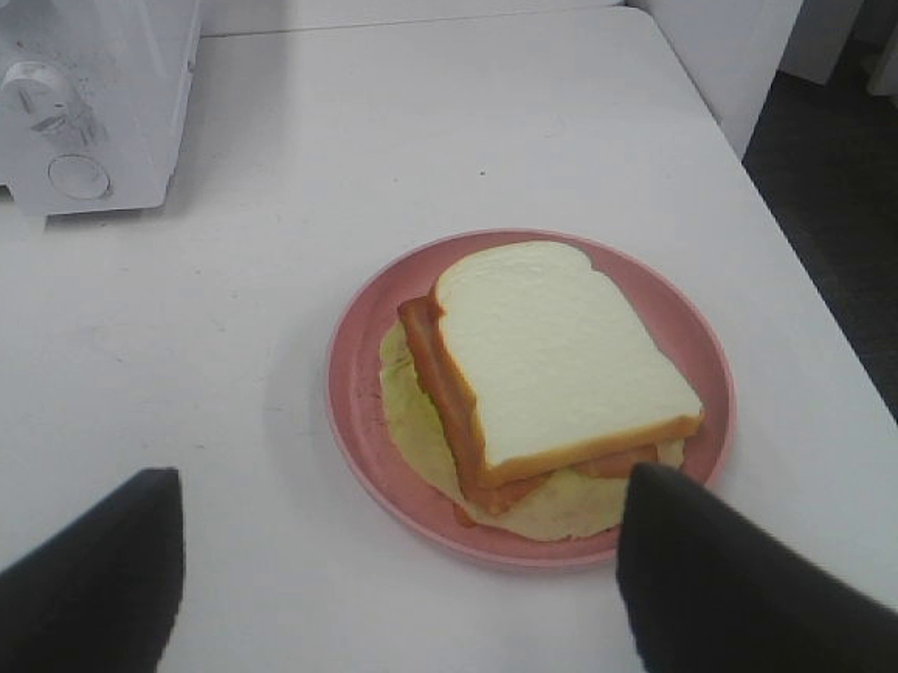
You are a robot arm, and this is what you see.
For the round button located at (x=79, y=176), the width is 3.5cm.
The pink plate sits 42.0cm from the camera.
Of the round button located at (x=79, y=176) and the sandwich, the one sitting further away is the round button.
